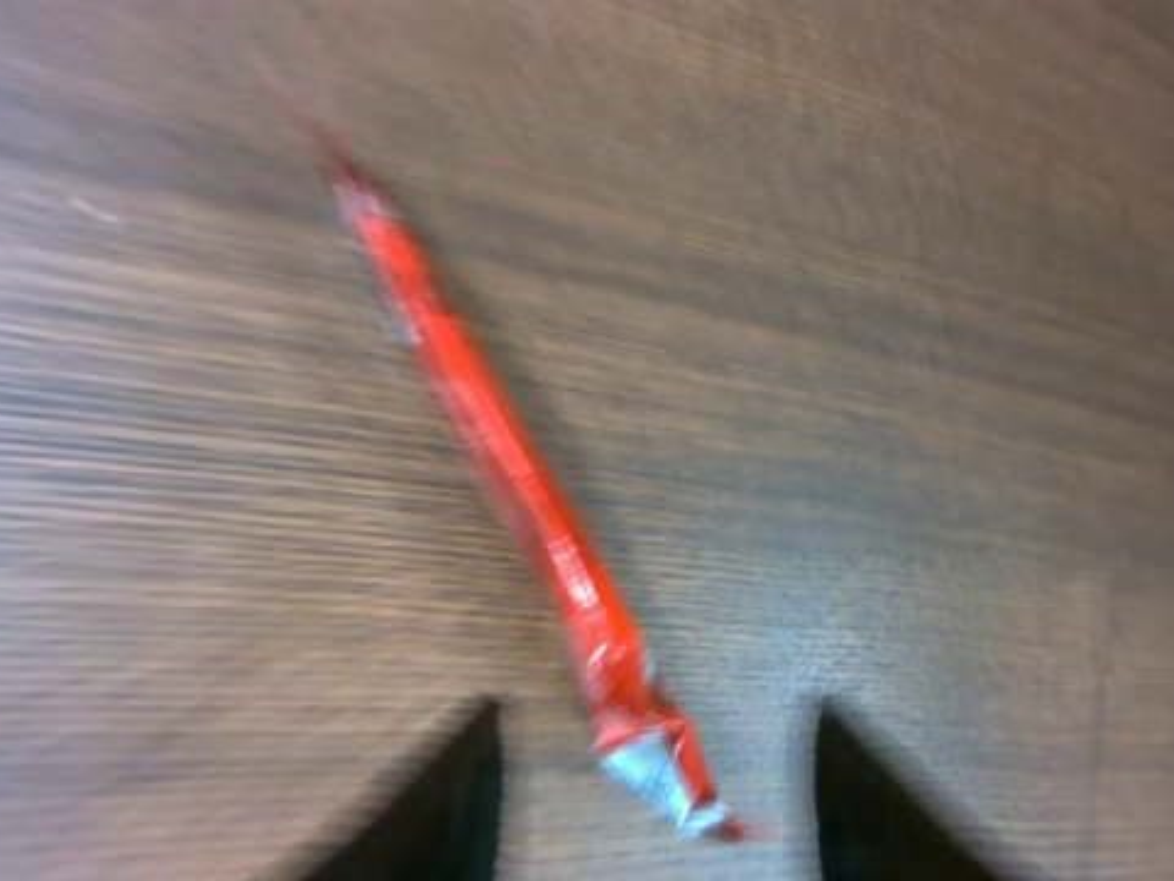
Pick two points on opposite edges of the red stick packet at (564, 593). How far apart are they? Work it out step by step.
Physical size ≈ 15.8 cm
Edge pixels: (329, 156), (694, 835)
Size in the image = √((694 − 329)² + (835 − 156)²) = 771 px
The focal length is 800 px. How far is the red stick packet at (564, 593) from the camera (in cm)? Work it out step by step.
Distance = focal length × physical size / size in the image = 800 × 15.8 / 771 = 16.4 cm
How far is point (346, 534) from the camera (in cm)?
14.8
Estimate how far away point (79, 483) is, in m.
0.13
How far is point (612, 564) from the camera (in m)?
0.17
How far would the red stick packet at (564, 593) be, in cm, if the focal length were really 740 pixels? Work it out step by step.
Distance = focal length × physical size / size in the image = 740 × 15.8 / 771 = 15.2 cm
